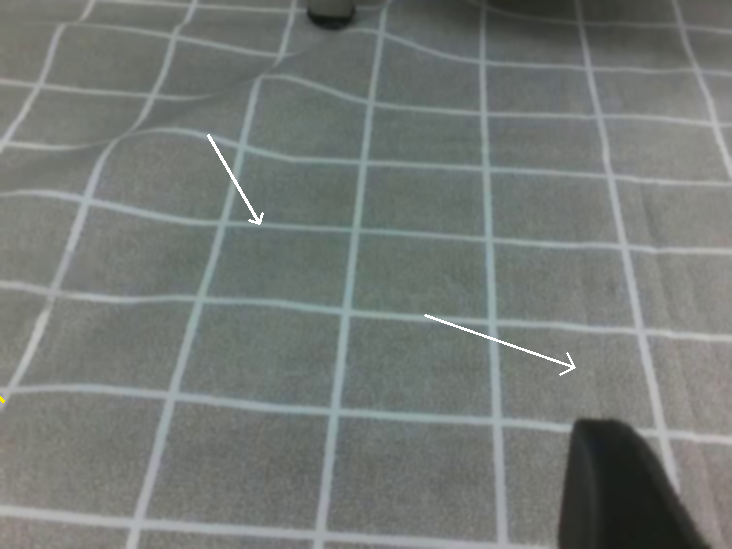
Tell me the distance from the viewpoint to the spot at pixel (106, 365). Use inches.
10.5

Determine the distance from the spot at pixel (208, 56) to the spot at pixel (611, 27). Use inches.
7.5

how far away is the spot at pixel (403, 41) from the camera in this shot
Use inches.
15.8

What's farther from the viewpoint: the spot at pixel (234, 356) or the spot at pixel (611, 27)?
spot at pixel (611, 27)

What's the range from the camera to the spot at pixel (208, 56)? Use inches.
15.4

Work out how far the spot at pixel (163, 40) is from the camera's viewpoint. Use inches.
15.7

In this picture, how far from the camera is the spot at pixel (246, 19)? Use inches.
16.3

